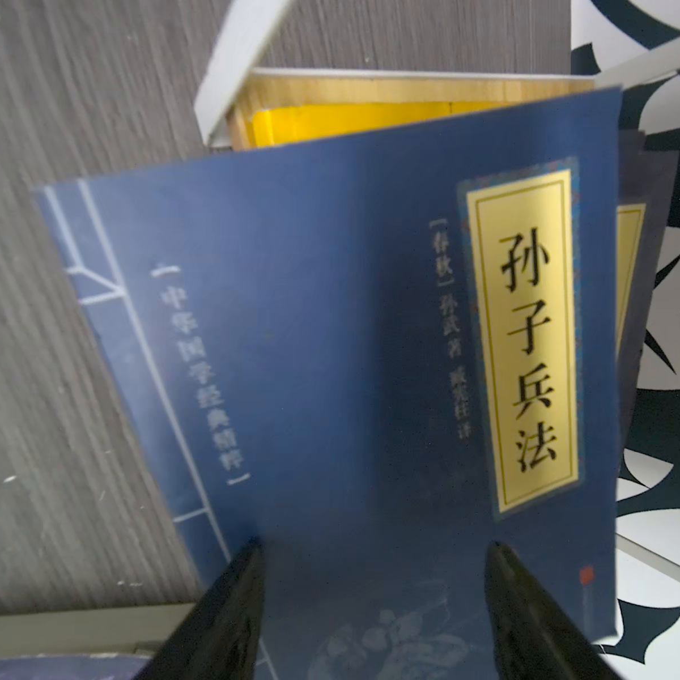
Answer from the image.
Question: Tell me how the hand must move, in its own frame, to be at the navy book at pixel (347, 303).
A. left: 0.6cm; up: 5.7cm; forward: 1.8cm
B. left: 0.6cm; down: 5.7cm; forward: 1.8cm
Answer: A

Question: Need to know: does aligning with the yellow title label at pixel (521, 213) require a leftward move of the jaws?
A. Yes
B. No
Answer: B

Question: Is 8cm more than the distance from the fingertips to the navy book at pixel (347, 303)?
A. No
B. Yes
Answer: B

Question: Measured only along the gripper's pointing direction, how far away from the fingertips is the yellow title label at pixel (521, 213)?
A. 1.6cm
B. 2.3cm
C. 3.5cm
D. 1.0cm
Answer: C

